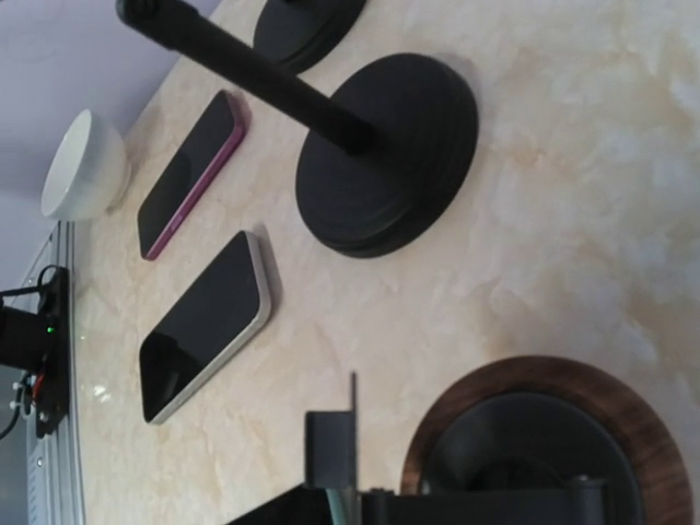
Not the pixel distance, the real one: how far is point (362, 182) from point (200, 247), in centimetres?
17.5 centimetres
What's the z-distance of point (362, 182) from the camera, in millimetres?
272 millimetres
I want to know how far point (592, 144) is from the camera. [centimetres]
20.9 centimetres
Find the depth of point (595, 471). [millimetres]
126 millimetres
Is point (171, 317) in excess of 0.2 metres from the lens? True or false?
True
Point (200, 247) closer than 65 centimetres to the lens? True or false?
True
